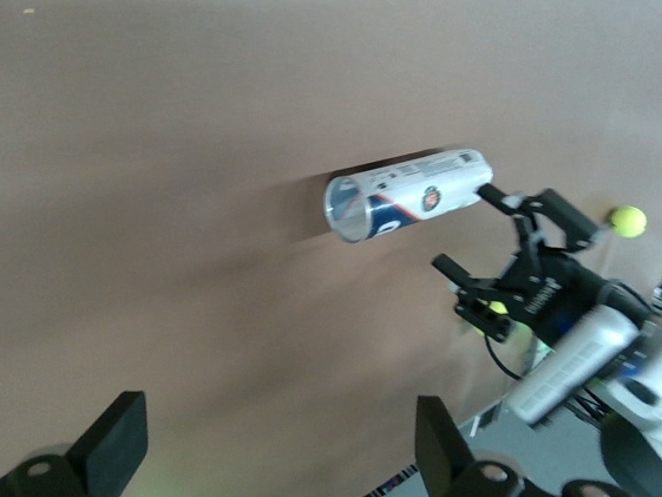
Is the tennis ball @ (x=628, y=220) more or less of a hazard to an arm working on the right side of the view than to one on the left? more
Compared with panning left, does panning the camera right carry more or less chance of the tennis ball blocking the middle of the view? more
